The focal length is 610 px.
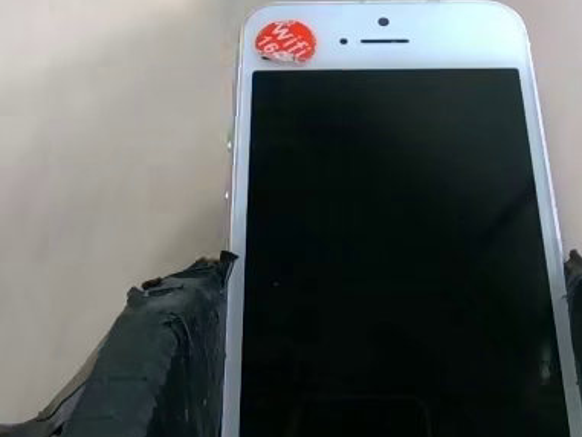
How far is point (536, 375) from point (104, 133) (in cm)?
10.2

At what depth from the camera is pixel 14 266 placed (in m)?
0.123

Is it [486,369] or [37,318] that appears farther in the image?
[37,318]

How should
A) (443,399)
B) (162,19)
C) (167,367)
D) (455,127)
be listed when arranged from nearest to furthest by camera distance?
(167,367) < (443,399) < (455,127) < (162,19)

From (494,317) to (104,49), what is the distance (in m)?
0.109

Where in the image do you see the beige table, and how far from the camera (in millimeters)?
[20,101], 142 millimeters

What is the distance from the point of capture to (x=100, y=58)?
0.147 m

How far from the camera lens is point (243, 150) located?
116 millimetres

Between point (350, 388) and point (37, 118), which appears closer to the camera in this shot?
point (350, 388)

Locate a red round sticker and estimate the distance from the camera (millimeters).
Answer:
(284, 38), 126 millimeters

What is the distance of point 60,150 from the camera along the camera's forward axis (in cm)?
13.5

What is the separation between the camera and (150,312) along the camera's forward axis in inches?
2.93

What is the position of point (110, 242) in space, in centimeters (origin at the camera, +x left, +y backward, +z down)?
(3.6, -12.6, 0.5)

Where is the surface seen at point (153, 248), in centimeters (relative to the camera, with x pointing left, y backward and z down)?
(2.8, -12.6, 0.6)

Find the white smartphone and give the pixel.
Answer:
(385, 317)

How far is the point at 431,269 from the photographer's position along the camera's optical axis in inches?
3.99

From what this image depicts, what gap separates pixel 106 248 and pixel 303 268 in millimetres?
45

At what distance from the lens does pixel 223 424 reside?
0.094 metres

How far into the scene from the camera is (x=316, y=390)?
0.095 m
